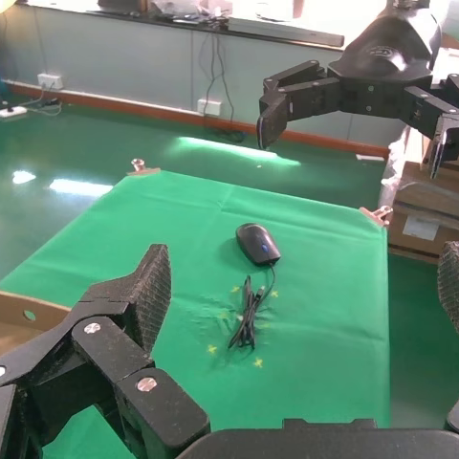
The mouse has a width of 2 in.
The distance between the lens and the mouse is 29 in.
